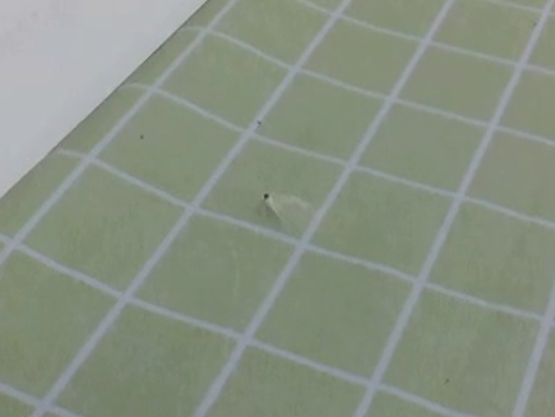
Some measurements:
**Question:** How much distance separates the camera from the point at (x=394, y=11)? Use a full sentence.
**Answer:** The z-distance from the camera to the point at (x=394, y=11) is 0.464 metres.

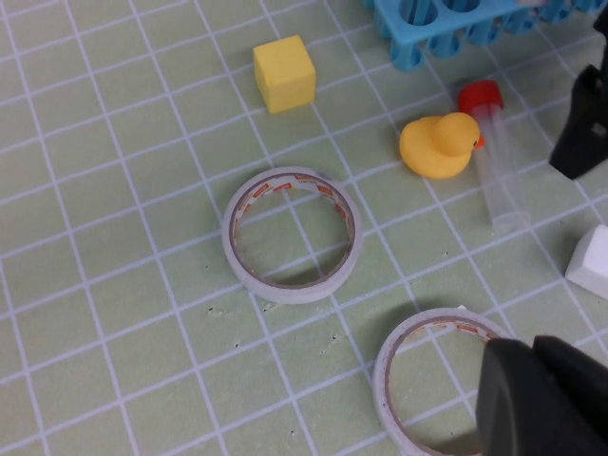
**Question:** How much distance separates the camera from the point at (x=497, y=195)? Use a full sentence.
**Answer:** The z-distance from the camera to the point at (x=497, y=195) is 0.422 metres.

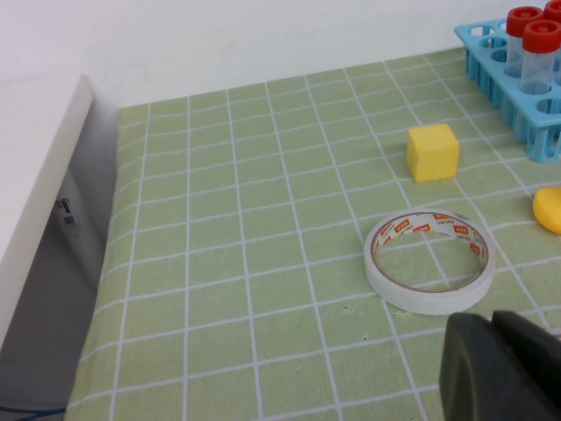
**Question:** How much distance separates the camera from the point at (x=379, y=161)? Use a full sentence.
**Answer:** The z-distance from the camera to the point at (x=379, y=161) is 0.528 metres.

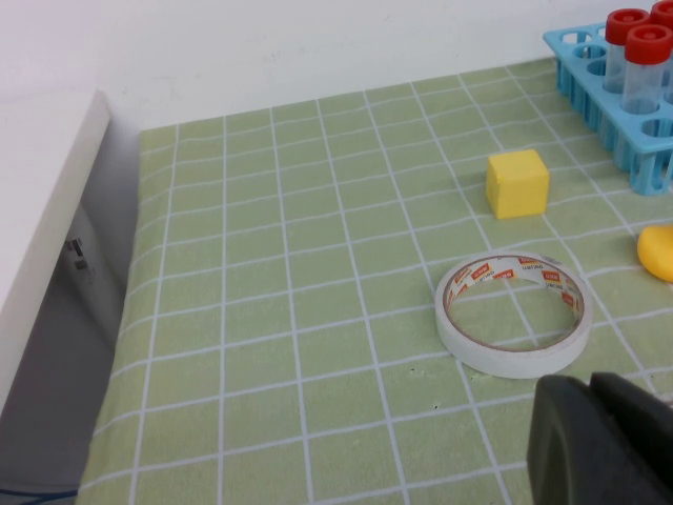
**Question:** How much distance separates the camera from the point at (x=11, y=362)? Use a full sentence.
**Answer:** The z-distance from the camera to the point at (x=11, y=362) is 0.398 metres.

